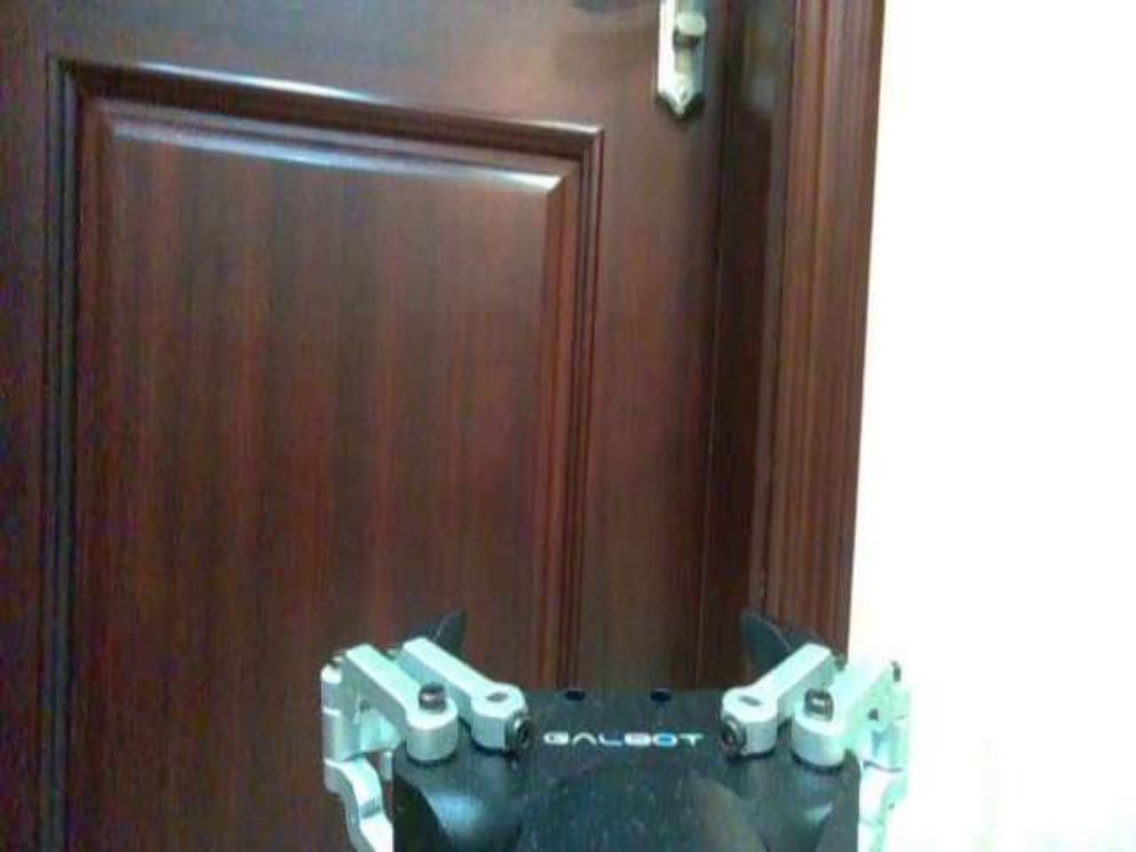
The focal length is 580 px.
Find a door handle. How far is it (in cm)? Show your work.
Location: (680, 78)
Edge pixels: (659, 57), (704, 60)
Apparent size = √((704 - 659)² + (60 - 57)²) = 45 px
Real size ≈ 4.1 cm
Depth = focal length · real size / apparent size = 580 · 4.1 / 45 = 52.8 cm
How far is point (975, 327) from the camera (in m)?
0.47
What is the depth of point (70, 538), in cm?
47.3
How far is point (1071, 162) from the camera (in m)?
0.48
